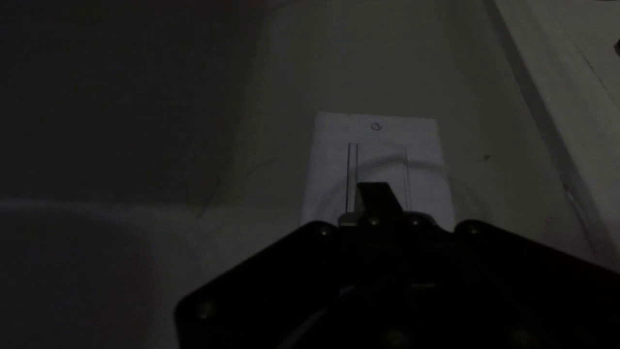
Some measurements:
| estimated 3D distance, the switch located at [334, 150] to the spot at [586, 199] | 0.139 m. |
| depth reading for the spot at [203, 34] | 0.303 m. |
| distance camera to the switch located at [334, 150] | 0.218 m. |
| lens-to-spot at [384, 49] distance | 0.295 m. |
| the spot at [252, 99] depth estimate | 0.249 m. |
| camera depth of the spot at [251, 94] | 0.252 m. |
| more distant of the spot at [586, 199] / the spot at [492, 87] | The spot at [492, 87]. |
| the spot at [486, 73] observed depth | 0.276 m. |
